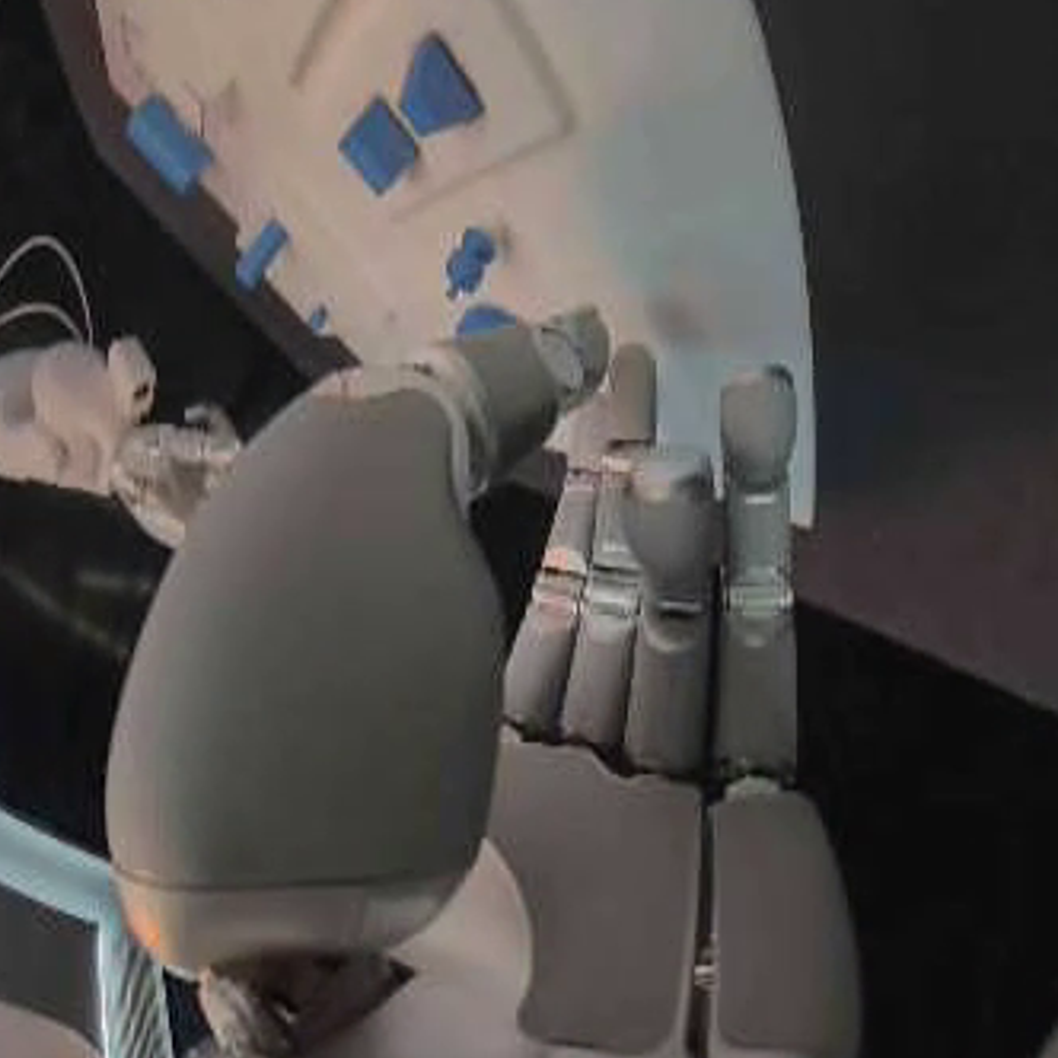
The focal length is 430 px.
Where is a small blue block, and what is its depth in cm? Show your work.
Location: (377, 144)
Edge pixels: (358, 120), (400, 173)
Apparent span = sqrt((400 - 358)^2 + (173 - 120)^2) = 68 px
Actual span: about 2.2 cm
Depth = focal length * actual span / apparent span = 430 * 2.2 / 68 = 13.9 cm
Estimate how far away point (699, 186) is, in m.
0.098
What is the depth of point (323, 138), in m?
0.170
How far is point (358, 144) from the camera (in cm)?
12.8
